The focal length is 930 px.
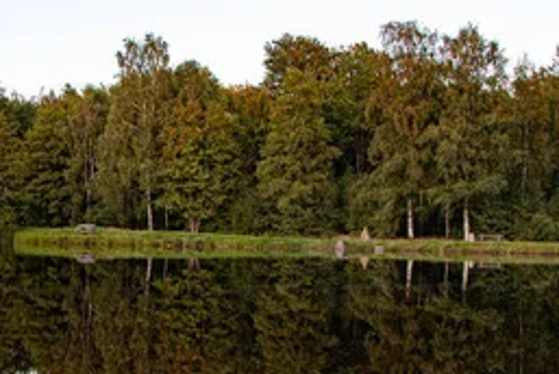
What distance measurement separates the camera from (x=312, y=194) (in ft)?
214

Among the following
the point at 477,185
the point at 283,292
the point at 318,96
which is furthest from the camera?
the point at 318,96

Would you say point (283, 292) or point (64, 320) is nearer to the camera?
point (64, 320)

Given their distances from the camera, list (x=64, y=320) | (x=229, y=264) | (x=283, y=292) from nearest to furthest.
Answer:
1. (x=64, y=320)
2. (x=283, y=292)
3. (x=229, y=264)

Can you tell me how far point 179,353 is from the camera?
19.6 m

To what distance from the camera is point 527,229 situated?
6096 cm

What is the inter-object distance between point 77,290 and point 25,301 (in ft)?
12.5

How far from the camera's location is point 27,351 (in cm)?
1956

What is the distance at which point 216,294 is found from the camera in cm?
3138

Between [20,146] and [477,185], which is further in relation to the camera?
[20,146]

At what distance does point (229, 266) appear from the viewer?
150 feet

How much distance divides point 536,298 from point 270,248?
95.7 ft

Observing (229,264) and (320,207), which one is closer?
(229,264)

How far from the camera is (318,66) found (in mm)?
80415

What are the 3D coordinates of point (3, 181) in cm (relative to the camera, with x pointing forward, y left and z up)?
(7002, 2131, 46)

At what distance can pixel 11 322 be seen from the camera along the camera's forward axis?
76.8 feet

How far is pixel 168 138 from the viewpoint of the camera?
6816 cm

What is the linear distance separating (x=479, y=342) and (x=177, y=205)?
46314 millimetres

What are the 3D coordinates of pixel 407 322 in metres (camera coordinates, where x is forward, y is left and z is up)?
(25.20, -3.41, -3.66)

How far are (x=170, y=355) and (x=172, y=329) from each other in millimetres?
3538

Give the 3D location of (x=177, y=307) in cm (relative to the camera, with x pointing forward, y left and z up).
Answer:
(2735, 305, -360)

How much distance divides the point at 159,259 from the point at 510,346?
31618mm

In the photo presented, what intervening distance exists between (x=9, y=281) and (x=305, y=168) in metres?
32.5
